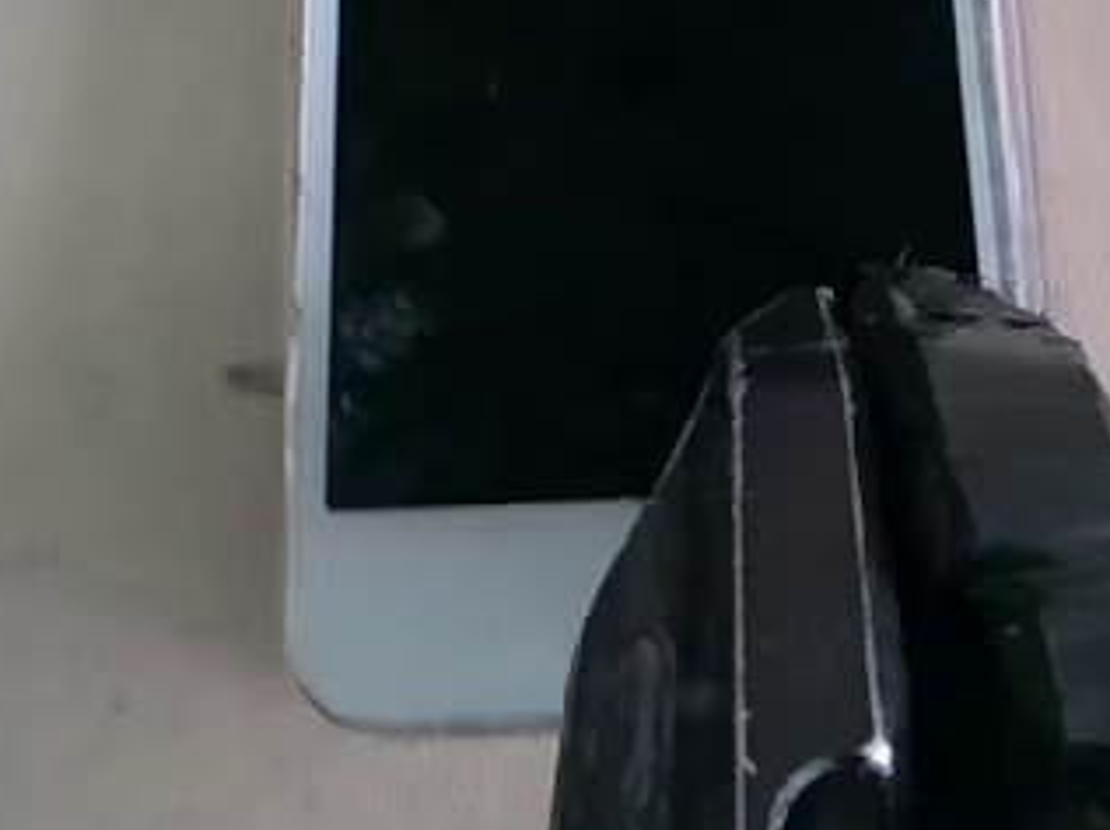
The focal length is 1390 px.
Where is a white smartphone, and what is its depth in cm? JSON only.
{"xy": [667, 29], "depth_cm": 11.4}
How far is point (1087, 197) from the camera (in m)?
0.121
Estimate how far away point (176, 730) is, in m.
0.112
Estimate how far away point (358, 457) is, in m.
0.105
